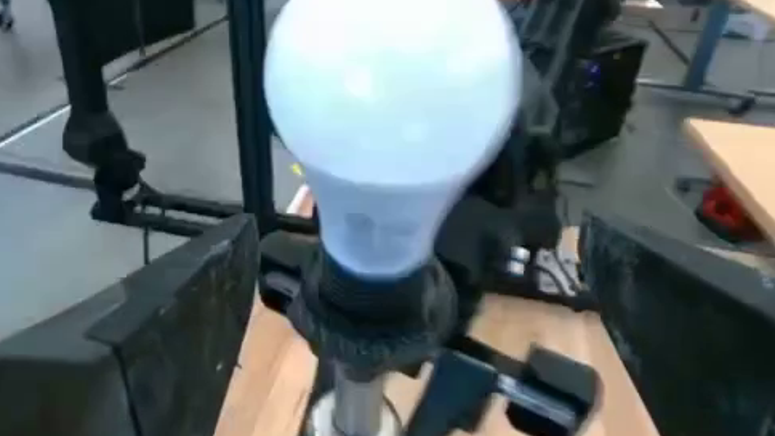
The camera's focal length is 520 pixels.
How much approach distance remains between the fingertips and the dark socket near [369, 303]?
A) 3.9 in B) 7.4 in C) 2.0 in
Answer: C) 2.0 in
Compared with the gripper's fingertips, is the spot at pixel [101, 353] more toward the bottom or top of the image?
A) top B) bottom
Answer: B) bottom
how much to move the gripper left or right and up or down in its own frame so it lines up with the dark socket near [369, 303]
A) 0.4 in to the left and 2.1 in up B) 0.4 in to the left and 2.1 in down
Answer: B) 0.4 in to the left and 2.1 in down
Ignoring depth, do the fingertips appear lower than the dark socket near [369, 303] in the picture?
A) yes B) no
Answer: B) no
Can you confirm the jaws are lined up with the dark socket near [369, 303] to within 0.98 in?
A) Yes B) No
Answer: B) No
